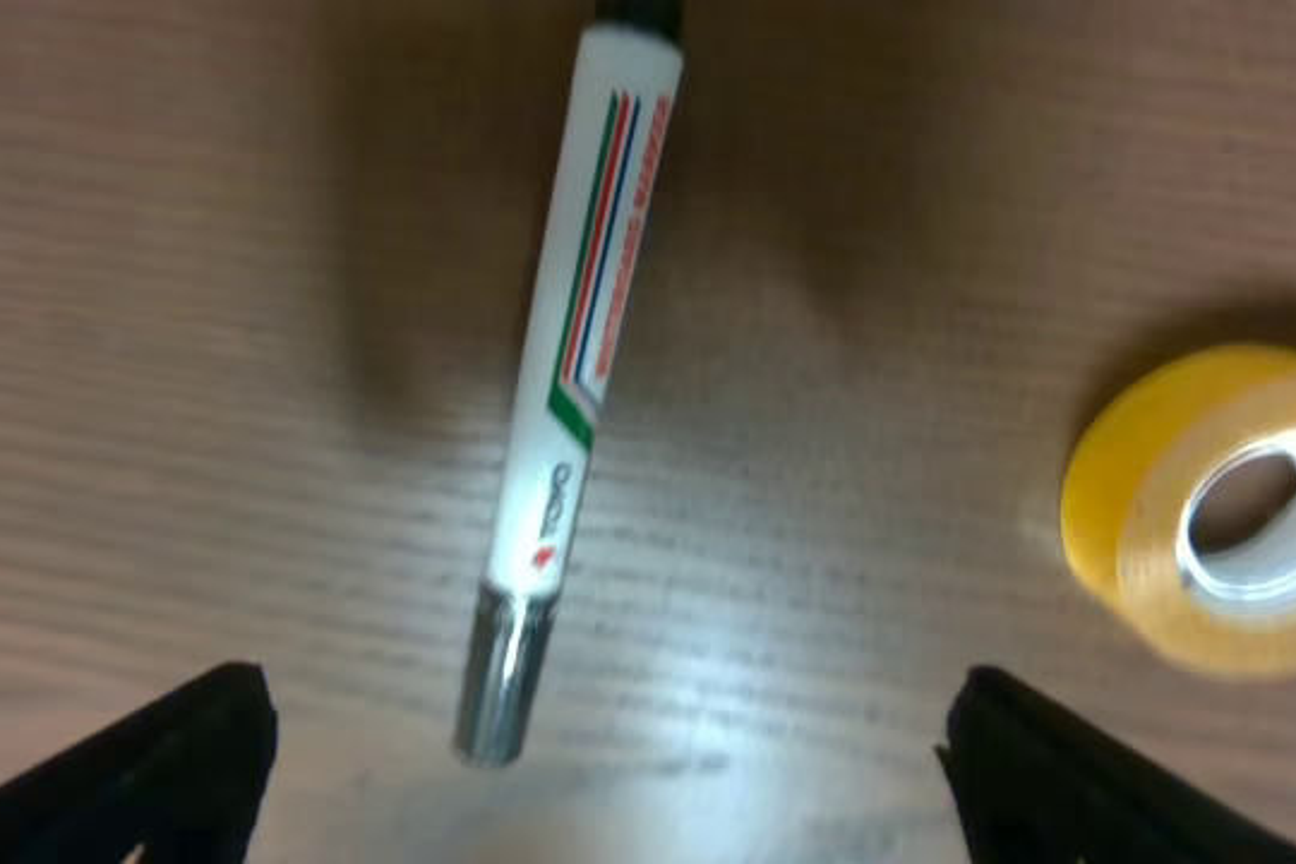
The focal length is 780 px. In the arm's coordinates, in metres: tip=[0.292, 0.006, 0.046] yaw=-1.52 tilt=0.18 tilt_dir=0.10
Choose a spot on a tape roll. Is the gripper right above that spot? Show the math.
Tape roll: pixel (1249, 610)
Going straight down, the gripper lands at: (598, 528)
Offset right in the image: about 0.113 m
Offset up in the image: about -0.006 m
Image right, in the arm's axes = (cos(yaw), sin(yaw)) = (cos(-1.52), sin(-1.52)) = (0.051, -0.999)
Image up, in the arm's axes = (-sin(yaw), cos(yaw)) = (0.999, 0.051)
Move = offset right * image right + offset up * image up = 0.113 * (0.051, -0.999) + (-0.006) * (0.999, 0.051) = (0.000, -0.113) m
Target = tip + move = (0.292, 0.006) + (0.000, -0.113) = (0.292, -0.107) m
Distance to move = sqrt(0.000^2 + (-0.113)^2) = 0.113 m
Lined up (within 0.02 m)? 0.113 >= 0.02, so no
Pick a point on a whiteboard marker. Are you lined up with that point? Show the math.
Whiteboard marker: pixel (630, 51)
Going straight down, the gripper lands at: (598, 528)
Offset right in the image: about 0.003 m
Offset up in the image: about 0.082 m
Image right, in the arm's axes = (cos(yaw), sin(yaw)) = (cos(-1.52), sin(-1.52)) = (0.051, -0.999)
Image up, in the arm's axes = (-sin(yaw), cos(yaw)) = (0.999, 0.051)
Move = offset right * image right + offset up * image up = 0.003 * (0.051, -0.999) + 0.082 * (0.999, 0.051) = (0.082, 0.001) m
Target = tip + move = (0.292, 0.006) + (0.082, 0.001) = (0.374, 0.007) m
Distance to move = sqrt(0.082^2 + 0.001^2) = 0.082 m
Lined up (within 0.02 m)? 0.082 >= 0.02, so no
